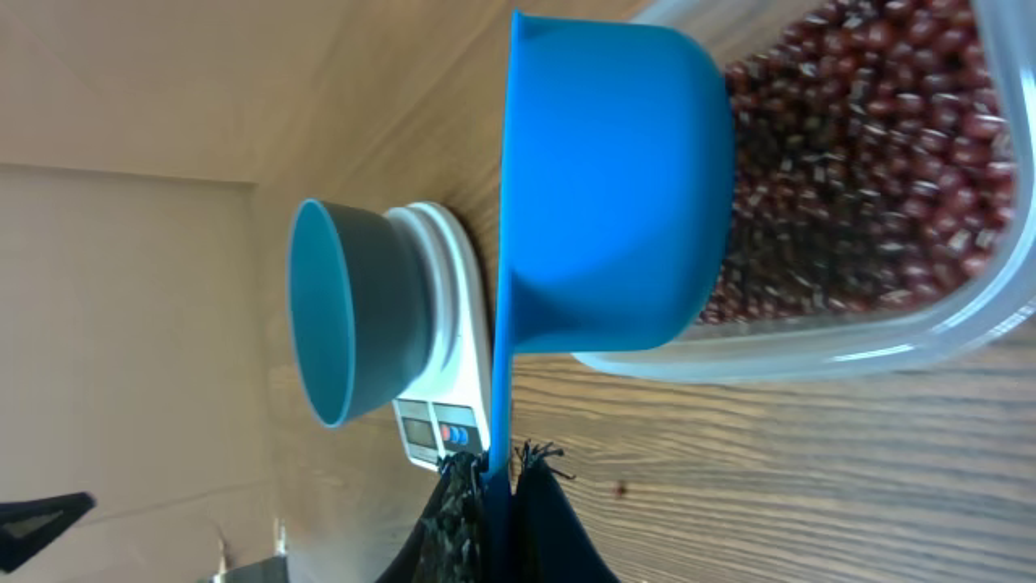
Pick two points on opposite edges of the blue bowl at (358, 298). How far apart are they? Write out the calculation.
Physical size ≈ 13.9 cm
Opposite edges: (359, 209), (359, 415)
Size in pixels = 415 - 209 = 206 px
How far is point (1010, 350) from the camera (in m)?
0.16
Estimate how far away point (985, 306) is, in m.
0.12
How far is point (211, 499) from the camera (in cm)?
101.7
